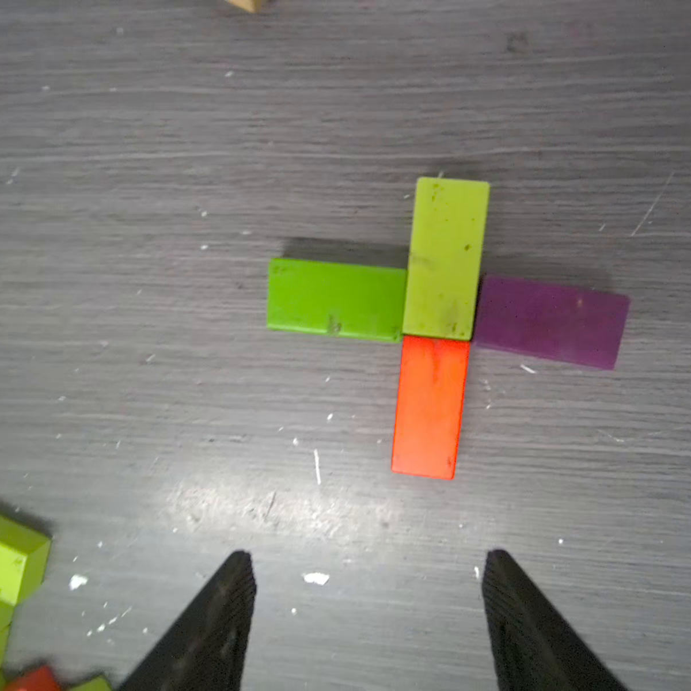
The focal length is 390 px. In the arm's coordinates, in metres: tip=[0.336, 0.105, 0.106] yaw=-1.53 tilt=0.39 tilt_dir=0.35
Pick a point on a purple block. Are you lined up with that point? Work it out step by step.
Purple block: at (542, 320)
Spot straight below the gripper: (401, 454)
Offset right in the picture ~ 0.057 m
Offset up in the picture ~ 0.055 m
Picture right, in the arm's axes = (cos(yaw), sin(yaw)) = (cos(-1.53), sin(-1.53)) = (0.041, -0.999)
Picture up, in the arm's axes = (-sin(yaw), cos(yaw)) = (0.999, 0.041)
Move = offset right * picture right + offset up * picture up = 0.057 * (0.041, -0.999) + 0.055 * (0.999, 0.041) = (0.057, -0.055) m
New position = tip + move = (0.336, 0.105) + (0.057, -0.055) = (0.393, 0.050) m
Distance to move = sqrt(0.057**2 + (-0.055)**2) = 0.079 m
Lined up (within 0.02 m)? 0.079 >= 0.02, so no
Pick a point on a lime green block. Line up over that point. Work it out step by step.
Lime green block: at (450, 202)
Spot straight below the gripper: (401, 454)
Offset right in the picture ~ 0.019 m
Offset up in the picture ~ 0.098 m
Picture right, in the arm's axes = (cos(yaw), sin(yaw)) = (cos(-1.53), sin(-1.53)) = (0.041, -0.999)
Picture up, in the arm's axes = (-sin(yaw), cos(yaw)) = (0.999, 0.041)
Move = offset right * picture right + offset up * picture up = 0.019 * (0.041, -0.999) + 0.098 * (0.999, 0.041) = (0.099, -0.015) m
New position = tip + move = (0.336, 0.105) + (0.099, -0.015) = (0.435, 0.090) m
Distance to move = sqrt(0.099**2 + (-0.015)**2) = 0.100 m
Lined up to begin with (within 0.02 m)? 0.100 >= 0.02, so no
